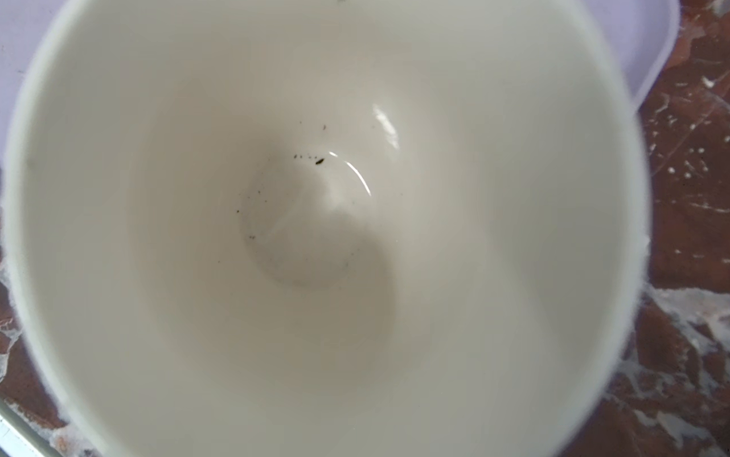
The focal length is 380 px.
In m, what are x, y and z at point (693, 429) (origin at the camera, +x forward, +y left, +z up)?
(0.169, -0.111, -0.064)

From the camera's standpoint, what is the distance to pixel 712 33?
180 mm

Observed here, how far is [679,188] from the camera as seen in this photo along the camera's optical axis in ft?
0.573

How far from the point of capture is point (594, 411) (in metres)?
0.166

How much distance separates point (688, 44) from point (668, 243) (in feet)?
0.250

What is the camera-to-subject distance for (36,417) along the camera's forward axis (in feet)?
0.460

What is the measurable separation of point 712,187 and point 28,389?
0.917 feet

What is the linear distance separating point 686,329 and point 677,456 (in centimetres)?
4.1

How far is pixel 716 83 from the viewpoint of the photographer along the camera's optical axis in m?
0.179

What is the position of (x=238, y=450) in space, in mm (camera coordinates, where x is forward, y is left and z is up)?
(57, 19, -30)

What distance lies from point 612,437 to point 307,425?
0.465 ft

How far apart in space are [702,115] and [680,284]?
63mm

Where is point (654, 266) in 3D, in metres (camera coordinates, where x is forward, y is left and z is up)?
(0.172, -0.105, -0.012)

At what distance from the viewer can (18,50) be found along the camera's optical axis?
0.464ft

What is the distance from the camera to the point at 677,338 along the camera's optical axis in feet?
0.561

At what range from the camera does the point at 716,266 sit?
17.4 cm

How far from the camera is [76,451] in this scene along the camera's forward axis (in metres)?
0.142
